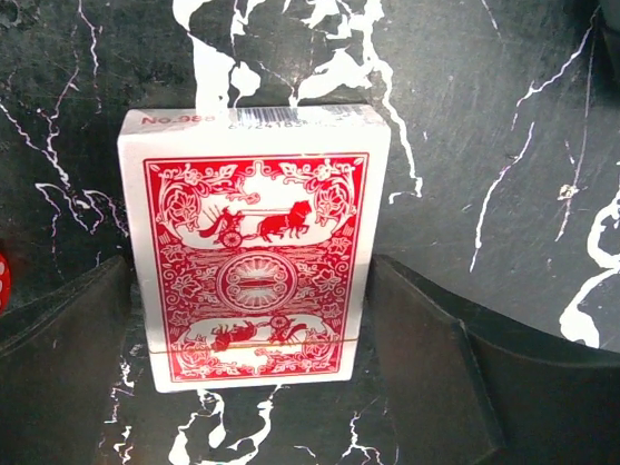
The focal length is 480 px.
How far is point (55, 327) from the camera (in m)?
0.093
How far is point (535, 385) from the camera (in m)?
0.061
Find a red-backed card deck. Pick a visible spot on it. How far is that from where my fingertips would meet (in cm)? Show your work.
Where the fingertips would meet: pixel (248, 264), depth ≈ 14.9 cm
Red-backed card deck: pixel (252, 181), depth ≈ 11.7 cm
Ahead = object depth - fingertip depth = 11.7 - 14.9 = -3.2 cm
Right of the fingertips ≈ 0.1 cm
Down from the fingertips ≈ -2.4 cm
Distance = √(ahead² + right² + down²) = √((-3.2)² + 0.1² + (-2.4)²) = 4.0 cm
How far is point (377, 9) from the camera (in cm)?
11.8
